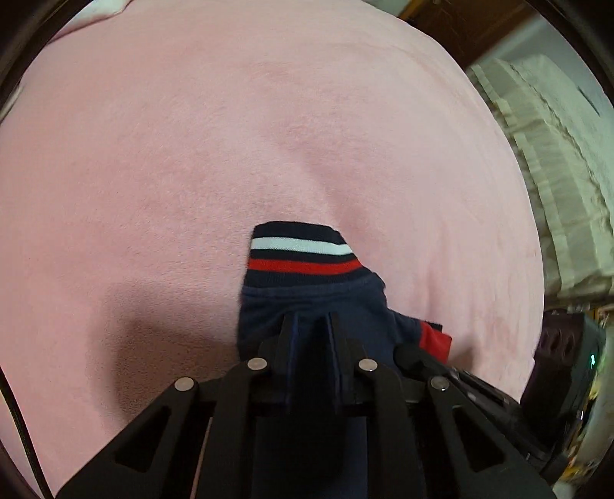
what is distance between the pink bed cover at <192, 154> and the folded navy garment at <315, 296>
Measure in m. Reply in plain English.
The actual distance between the pink bed cover at <192, 154> and the folded navy garment at <315, 296> is close to 0.136 m.

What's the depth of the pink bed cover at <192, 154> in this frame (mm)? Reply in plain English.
The distance from the camera to the pink bed cover at <192, 154> is 149 mm.

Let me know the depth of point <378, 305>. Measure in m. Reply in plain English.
The estimated depth of point <378, 305> from the camera is 0.166 m.

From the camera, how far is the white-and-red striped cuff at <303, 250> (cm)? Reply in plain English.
From the lens, the white-and-red striped cuff at <303, 250> is about 15.6 cm away.

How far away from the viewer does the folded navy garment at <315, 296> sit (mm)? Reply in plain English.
Along the camera's viewing axis, the folded navy garment at <315, 296> is 148 mm out.

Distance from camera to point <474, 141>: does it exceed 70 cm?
no

